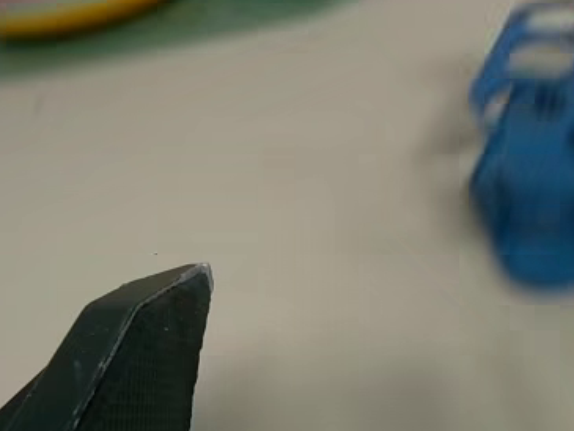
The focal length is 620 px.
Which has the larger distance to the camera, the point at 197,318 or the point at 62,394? The point at 197,318
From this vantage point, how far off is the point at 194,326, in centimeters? About 9.6cm
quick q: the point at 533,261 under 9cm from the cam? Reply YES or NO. NO
